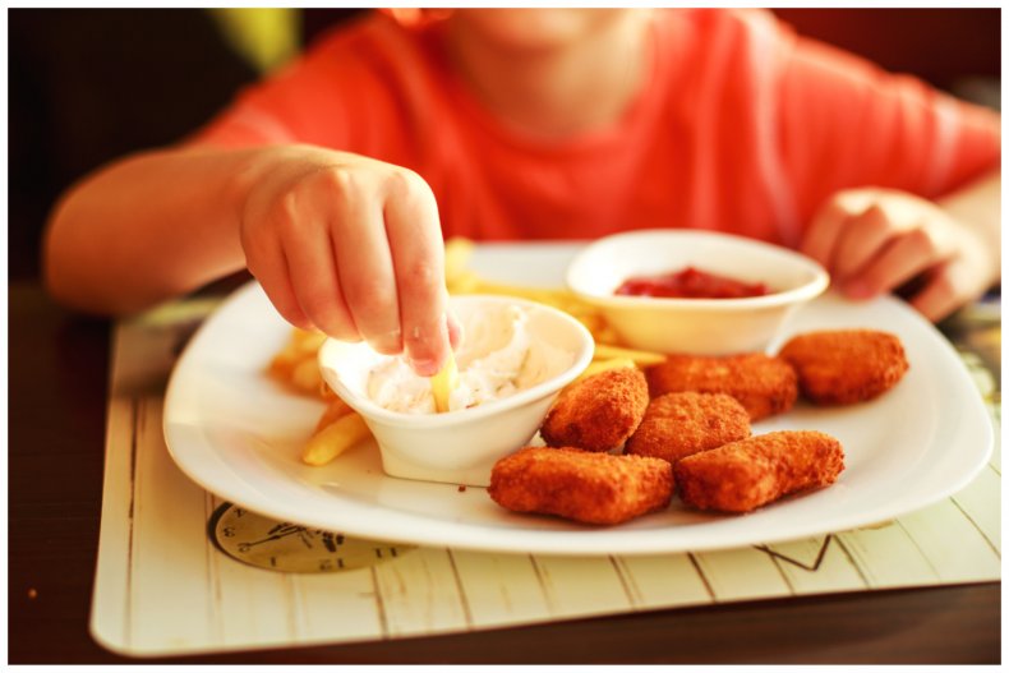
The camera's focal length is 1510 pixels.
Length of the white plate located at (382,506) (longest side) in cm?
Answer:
My estimate is 28.1 centimeters.
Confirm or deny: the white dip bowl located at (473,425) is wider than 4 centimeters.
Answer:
yes
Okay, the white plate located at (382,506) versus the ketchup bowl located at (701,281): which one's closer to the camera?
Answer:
The white plate, by the look of it.
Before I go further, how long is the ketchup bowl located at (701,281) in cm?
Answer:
It's 10.5 centimeters long.
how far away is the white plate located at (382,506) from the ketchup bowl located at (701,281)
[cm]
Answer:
Just about 20.2 centimeters.
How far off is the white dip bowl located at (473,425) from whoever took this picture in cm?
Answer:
49.2 centimeters or so.
